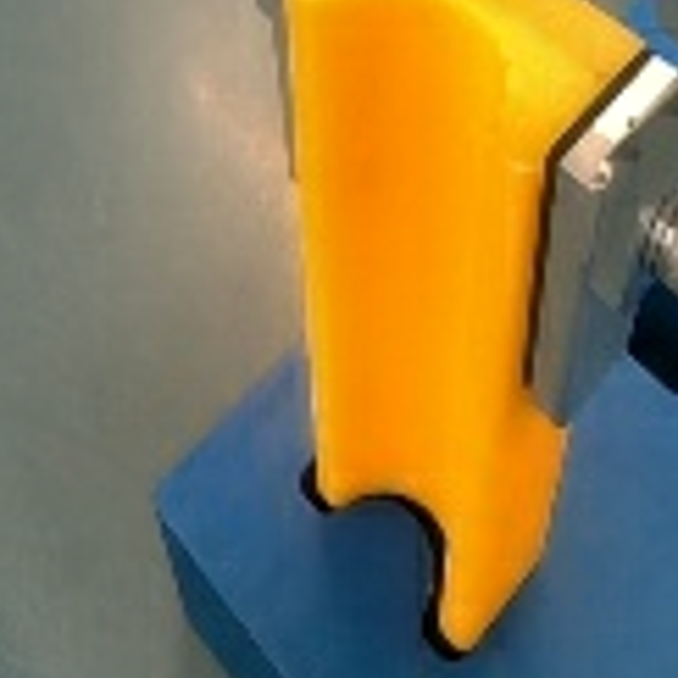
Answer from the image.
the surface at (2, 402) distance from viewpoint (cm): 27.5
more remote of the surface at (175, 630) and the surface at (469, 313): surface at (175, 630)
nearest pick (the surface at (286, 558), the surface at (158, 141)): surface at (286, 558)
lens-to-surface at (308, 569) distance (cm): 19.2
the surface at (308, 213) range from camera (cm): 14.9
